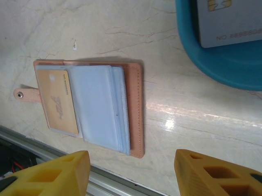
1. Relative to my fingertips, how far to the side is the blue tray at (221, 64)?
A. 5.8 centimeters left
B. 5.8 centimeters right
B
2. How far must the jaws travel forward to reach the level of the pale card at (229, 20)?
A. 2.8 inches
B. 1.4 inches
B
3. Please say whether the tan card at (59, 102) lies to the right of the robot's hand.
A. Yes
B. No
B
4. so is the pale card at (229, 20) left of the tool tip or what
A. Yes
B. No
B
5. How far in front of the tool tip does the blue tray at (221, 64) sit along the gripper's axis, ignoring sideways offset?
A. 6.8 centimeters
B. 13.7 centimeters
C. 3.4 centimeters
C
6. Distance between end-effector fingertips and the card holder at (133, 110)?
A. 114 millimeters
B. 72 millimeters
B
